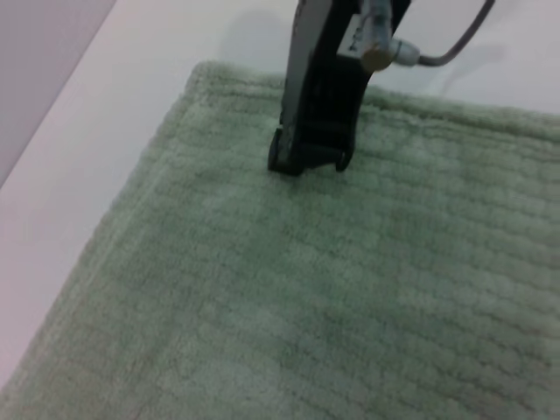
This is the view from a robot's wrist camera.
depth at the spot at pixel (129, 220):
308mm.
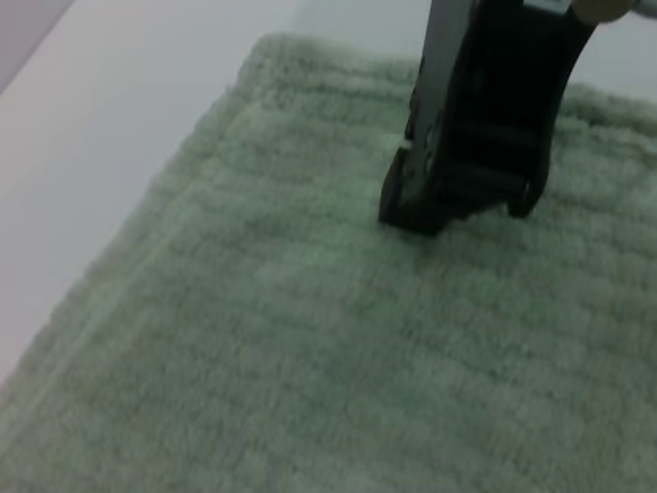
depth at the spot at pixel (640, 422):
220mm.
